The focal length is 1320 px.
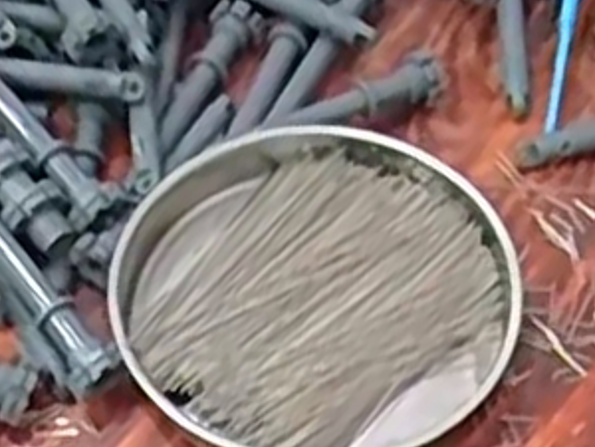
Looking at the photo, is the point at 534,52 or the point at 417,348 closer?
the point at 417,348

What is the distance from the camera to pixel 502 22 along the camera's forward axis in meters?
0.523

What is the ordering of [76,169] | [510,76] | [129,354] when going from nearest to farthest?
1. [129,354]
2. [76,169]
3. [510,76]

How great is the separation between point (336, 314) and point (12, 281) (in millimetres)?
111

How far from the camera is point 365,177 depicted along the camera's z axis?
1.570 feet

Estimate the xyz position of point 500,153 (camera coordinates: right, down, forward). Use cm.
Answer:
(7.6, -2.6, 49.6)

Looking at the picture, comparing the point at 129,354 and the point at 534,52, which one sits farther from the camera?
the point at 534,52

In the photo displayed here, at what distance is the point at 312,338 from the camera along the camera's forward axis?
43.0cm

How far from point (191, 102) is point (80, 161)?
0.052m

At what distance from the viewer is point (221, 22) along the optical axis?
521 mm

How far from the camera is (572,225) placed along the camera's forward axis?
476mm

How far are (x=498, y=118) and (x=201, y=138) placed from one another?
0.373 ft

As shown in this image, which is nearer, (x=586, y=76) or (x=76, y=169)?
(x=76, y=169)

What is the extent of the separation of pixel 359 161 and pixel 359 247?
47mm

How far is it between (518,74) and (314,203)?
0.349ft

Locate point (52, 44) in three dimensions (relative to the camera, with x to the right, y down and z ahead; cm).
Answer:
(-9.4, -6.8, 50.3)

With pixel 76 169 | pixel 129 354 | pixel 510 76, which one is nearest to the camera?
pixel 129 354

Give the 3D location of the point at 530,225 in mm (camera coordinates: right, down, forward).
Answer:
(83, 1, 475)

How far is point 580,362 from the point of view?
1.455ft

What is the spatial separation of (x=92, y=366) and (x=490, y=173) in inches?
6.58

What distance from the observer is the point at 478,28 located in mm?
535

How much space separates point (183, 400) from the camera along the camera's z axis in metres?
0.420

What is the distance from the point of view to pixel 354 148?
0.485 metres
